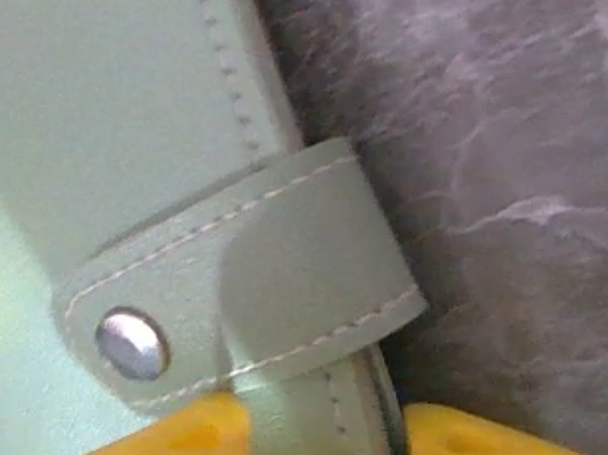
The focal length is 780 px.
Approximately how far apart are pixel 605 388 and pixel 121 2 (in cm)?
7.0

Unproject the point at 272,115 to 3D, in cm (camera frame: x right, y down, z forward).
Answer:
(-0.3, -1.2, 8.4)

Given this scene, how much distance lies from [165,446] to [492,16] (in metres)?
0.057

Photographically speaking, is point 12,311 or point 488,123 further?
point 12,311

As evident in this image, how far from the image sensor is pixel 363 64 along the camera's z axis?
0.092 m

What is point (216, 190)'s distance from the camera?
8.7cm

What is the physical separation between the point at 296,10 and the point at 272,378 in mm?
45

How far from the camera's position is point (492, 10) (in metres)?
0.082

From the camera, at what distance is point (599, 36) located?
77mm

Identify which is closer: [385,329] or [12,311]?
[385,329]

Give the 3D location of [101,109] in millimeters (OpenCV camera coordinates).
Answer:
(-25, -14, 95)

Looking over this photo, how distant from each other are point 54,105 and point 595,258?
2.66 inches

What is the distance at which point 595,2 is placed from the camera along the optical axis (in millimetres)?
76

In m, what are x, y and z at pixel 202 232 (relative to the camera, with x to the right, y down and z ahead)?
(-0.011, 0.000, 0.086)

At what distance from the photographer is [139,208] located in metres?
0.094

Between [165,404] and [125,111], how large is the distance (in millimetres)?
35

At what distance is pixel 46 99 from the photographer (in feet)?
0.326

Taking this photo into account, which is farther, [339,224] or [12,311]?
[12,311]

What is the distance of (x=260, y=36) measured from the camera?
0.086m

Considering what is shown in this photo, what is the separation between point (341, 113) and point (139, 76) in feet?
0.081

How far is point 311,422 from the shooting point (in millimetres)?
85
